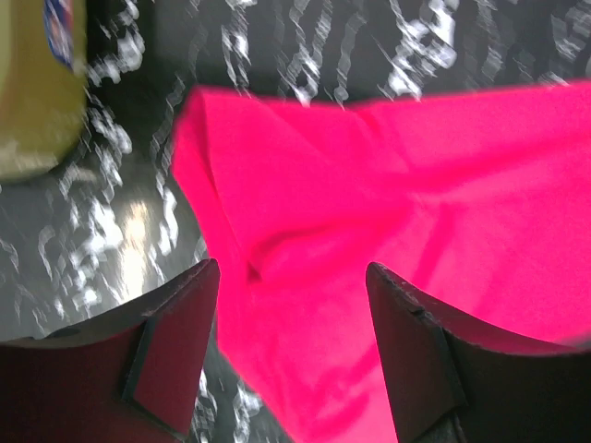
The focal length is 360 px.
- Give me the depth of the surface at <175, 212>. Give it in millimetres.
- The estimated depth of the surface at <175, 212> from the camera is 319 millimetres.
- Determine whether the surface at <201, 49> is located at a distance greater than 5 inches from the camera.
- yes
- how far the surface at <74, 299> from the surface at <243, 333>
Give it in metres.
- Measured in 3D, the distance from the surface at <74, 299> to the surface at <243, 333> is 0.151 metres.
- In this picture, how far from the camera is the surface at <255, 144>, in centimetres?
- The surface at <255, 144> sits 32.0 centimetres from the camera.
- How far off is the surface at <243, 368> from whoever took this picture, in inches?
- The depth of the surface at <243, 368> is 13.6 inches.
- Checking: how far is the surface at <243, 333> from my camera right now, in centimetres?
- Seen from the camera, the surface at <243, 333> lies at a depth of 34.0 centimetres.
